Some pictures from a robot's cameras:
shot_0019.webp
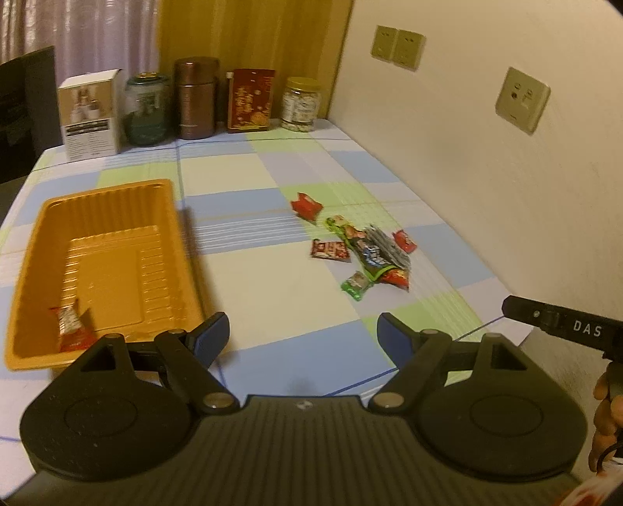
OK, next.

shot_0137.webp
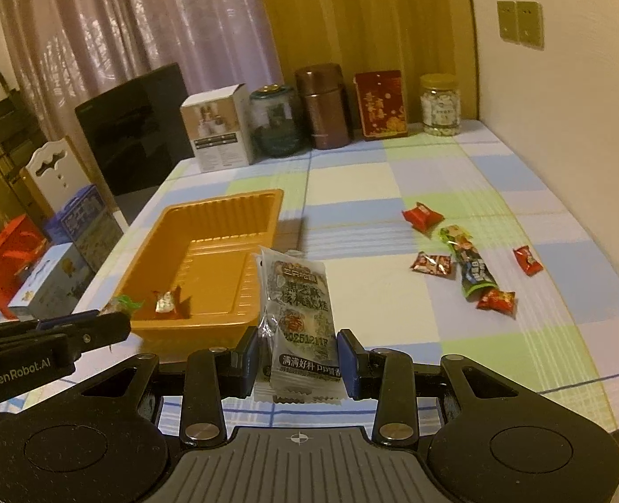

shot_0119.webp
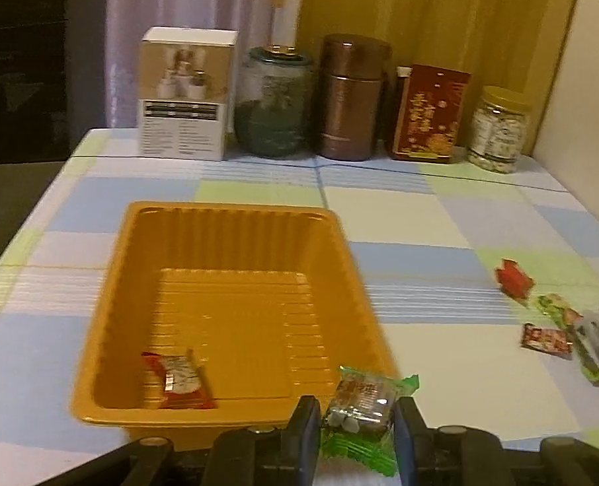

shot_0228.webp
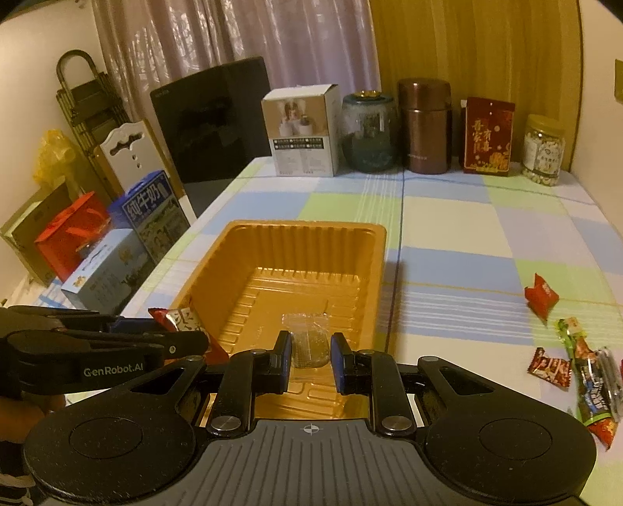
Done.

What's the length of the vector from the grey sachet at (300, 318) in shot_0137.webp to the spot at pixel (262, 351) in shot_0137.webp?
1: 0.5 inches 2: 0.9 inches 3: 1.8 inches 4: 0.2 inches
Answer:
2
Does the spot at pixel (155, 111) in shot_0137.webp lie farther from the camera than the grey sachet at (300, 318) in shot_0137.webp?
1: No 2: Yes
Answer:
2
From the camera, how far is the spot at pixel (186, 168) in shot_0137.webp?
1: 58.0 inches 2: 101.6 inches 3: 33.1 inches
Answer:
3
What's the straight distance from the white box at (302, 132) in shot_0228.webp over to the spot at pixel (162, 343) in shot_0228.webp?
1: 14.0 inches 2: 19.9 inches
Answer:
2
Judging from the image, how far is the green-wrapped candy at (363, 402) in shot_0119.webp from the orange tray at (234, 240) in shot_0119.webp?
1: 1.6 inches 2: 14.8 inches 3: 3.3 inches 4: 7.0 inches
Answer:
2
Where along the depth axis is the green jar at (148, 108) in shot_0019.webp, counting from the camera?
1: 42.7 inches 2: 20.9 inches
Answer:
2
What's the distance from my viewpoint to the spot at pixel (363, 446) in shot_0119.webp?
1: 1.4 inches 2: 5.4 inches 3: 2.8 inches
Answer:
2
